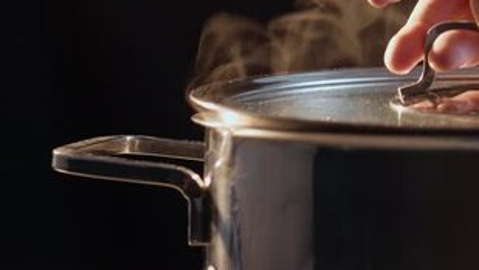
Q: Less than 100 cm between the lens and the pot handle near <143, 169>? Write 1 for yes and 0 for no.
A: 1
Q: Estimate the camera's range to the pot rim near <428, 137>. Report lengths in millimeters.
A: 671 mm
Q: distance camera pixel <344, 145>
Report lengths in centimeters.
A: 68.1 cm
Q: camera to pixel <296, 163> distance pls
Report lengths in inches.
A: 27.2 in
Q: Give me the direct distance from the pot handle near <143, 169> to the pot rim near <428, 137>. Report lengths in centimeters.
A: 15.0 cm
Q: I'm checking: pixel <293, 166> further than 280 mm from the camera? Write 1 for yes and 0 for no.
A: 1
